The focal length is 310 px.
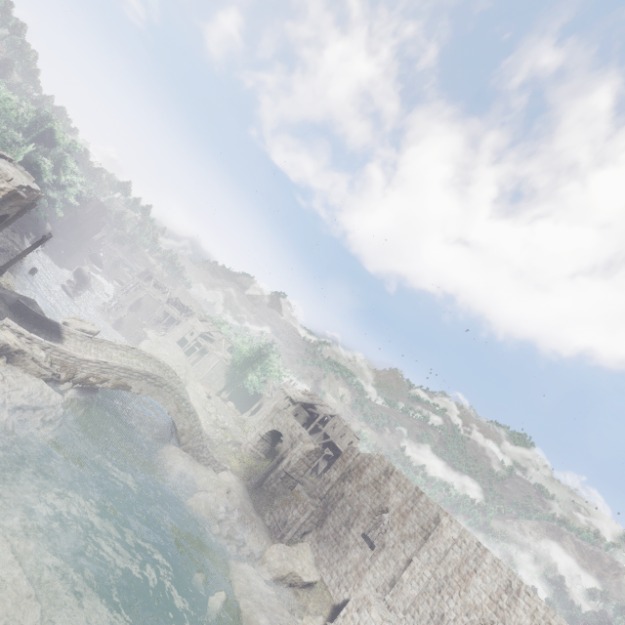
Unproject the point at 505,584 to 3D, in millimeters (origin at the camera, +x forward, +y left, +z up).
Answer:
(18250, -11264, -15883)

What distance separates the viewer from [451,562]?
20141mm

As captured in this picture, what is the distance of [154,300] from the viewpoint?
7756 centimetres

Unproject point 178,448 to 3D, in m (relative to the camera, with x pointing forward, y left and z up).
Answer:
(24.81, 10.66, -10.82)

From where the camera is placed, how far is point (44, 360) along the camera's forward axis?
18062 millimetres

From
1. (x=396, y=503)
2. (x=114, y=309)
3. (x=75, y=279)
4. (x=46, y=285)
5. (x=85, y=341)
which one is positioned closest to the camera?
(x=85, y=341)

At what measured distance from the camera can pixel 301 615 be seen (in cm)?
1897

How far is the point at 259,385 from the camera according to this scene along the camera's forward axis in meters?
51.7

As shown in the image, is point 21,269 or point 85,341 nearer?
point 85,341

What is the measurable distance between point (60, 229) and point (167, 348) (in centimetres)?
5199

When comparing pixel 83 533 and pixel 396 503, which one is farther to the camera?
pixel 396 503

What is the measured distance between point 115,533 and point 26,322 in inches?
554

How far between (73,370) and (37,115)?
1280 inches

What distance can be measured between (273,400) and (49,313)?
29.8 metres

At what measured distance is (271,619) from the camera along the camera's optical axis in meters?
16.6

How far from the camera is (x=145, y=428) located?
2630cm

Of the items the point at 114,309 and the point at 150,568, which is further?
the point at 114,309

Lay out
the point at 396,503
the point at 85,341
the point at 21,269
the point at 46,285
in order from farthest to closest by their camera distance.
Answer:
the point at 46,285
the point at 21,269
the point at 396,503
the point at 85,341

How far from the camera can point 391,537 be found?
899 inches

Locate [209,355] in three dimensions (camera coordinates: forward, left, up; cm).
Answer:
(6031, 1988, -839)

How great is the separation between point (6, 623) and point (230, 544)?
1377cm

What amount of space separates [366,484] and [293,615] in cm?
1047

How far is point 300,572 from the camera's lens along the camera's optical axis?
66.9 ft
